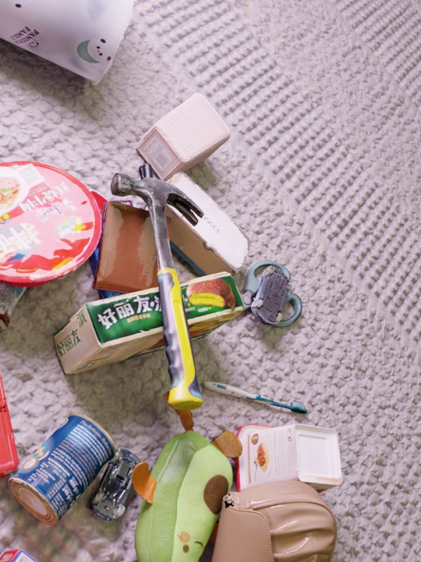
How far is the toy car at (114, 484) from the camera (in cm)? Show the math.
Edges: (133, 453), (102, 519)
Actual size: about 9.1 cm
Size in pixels = sqrt((133 - 102)^2 + (519 - 453)^2) = 73 px
Focal length: about 720 px
Depth = focal length * actual size / size in pixels = 720 * 9.1 / 73 = 89.8 cm
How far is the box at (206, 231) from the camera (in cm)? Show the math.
Edges: (167, 181), (245, 259)
Actual size: about 16.7 cm
Size in pixels = sqrt((245 - 167)^2 + (259 - 181)^2) = 110 px
Depth = focal length * actual size / size in pixels = 720 * 16.7 / 110 = 109.3 cm
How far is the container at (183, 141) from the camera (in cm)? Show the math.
Edges: (147, 163), (216, 111)
Actual size: about 13.7 cm
Size in pixels = sqrt((216 - 147)^2 + (163 - 111)^2) = 86 px
Depth = focal length * actual size / size in pixels = 720 * 13.7 / 86 = 114.7 cm
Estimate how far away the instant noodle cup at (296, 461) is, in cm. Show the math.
Edges: (235, 462), (341, 462)
Actual size: about 14.5 cm
Size in pixels = 341 - 235 = 106 px
Depth = focal length * actual size / size in pixels = 720 * 14.5 / 106 = 98.5 cm
